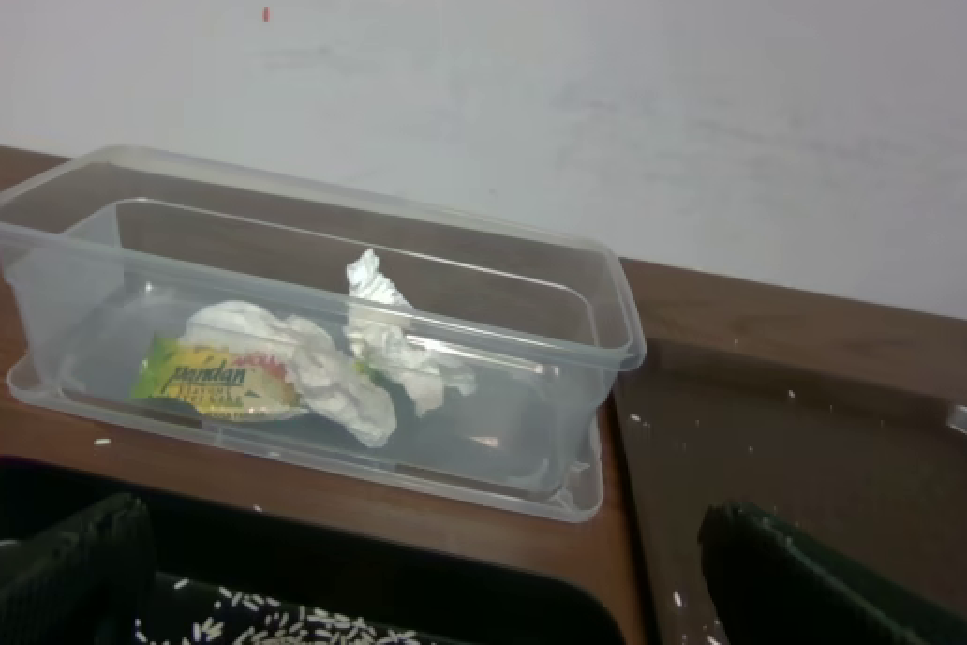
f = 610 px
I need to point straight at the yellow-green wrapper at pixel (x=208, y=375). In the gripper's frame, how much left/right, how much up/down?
left: 11.2cm; down: 9.2cm
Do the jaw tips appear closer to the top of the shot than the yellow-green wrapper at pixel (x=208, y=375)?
no
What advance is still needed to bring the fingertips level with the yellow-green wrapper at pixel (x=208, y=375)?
19.4cm
